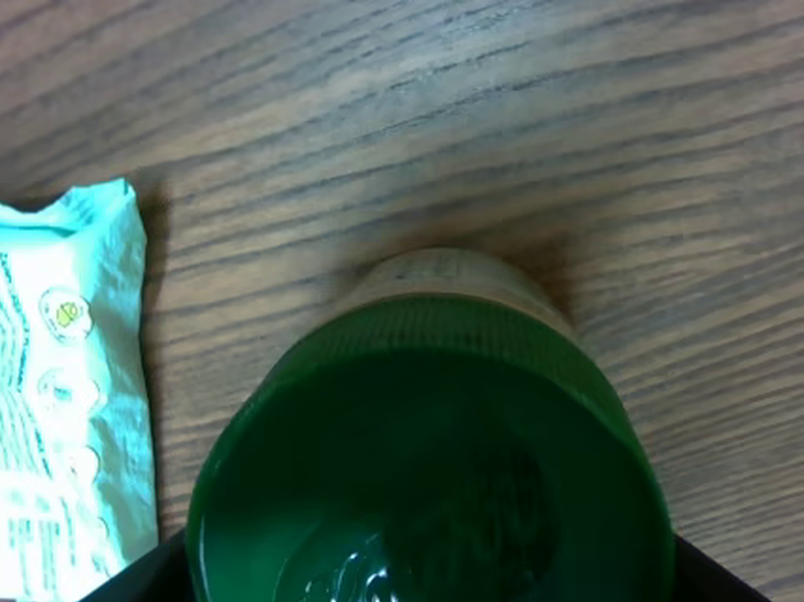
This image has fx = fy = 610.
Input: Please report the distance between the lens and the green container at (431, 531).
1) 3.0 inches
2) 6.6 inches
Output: 1) 3.0 inches
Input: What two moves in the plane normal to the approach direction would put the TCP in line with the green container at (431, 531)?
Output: 0.0 inches to the left, then 0.7 inches up
